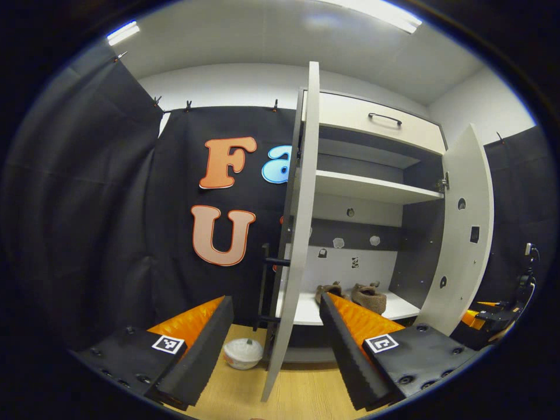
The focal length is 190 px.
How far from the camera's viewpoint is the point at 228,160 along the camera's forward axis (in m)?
0.922

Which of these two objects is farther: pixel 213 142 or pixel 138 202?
pixel 213 142

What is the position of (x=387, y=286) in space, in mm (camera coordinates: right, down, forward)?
(519, 413, 716)

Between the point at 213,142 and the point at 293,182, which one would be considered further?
the point at 213,142

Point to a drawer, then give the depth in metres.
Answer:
(381, 119), 0.495 metres

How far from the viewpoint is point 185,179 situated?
2.976 ft

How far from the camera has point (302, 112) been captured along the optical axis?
48.0 centimetres

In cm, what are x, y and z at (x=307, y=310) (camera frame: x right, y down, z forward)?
(8.9, 36.7, 51.6)

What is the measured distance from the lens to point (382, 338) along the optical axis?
0.204ft

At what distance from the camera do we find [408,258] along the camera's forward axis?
2.086ft

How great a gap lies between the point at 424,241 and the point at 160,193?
4.155 ft

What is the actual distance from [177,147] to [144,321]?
3.854 ft

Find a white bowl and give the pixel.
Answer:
(242,353)

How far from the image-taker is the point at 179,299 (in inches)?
33.10

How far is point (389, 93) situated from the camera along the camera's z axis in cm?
110.7

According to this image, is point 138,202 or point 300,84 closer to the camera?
point 138,202

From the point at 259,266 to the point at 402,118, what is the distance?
0.954 meters

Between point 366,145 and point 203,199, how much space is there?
80.0cm

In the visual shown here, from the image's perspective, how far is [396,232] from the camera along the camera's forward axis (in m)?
0.741
